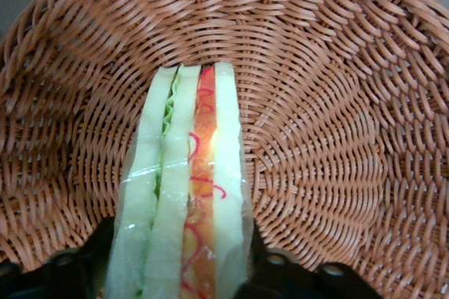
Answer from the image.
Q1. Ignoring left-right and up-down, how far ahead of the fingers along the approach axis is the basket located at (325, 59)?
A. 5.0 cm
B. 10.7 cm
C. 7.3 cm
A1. A

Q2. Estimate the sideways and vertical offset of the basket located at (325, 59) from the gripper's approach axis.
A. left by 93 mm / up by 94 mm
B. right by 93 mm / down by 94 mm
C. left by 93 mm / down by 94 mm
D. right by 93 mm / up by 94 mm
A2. D

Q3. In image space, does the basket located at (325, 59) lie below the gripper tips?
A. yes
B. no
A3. B

